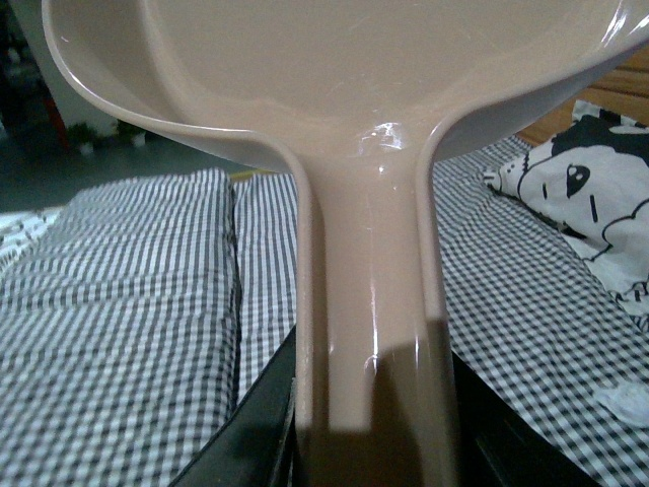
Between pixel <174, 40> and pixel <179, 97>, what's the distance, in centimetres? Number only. 2.9
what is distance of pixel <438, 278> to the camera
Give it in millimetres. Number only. 80
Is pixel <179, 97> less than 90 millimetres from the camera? Nope
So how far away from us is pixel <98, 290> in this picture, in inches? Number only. 31.8
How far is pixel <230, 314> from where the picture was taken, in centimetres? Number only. 75.0
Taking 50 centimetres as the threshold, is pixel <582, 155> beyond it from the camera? Yep
